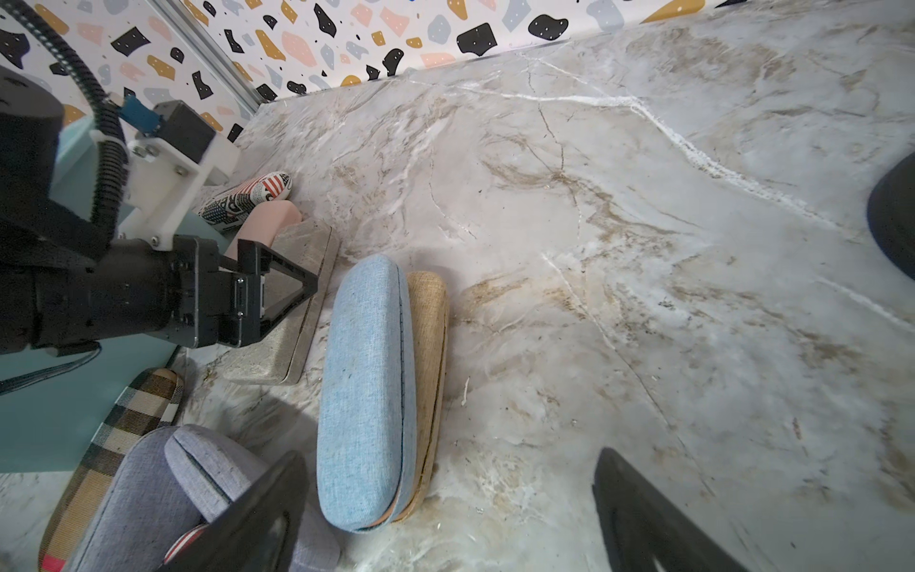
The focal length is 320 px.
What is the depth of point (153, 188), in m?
0.20
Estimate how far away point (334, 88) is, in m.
0.58
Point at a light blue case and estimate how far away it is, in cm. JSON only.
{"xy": [367, 422], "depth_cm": 17.2}
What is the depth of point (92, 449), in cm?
29.4
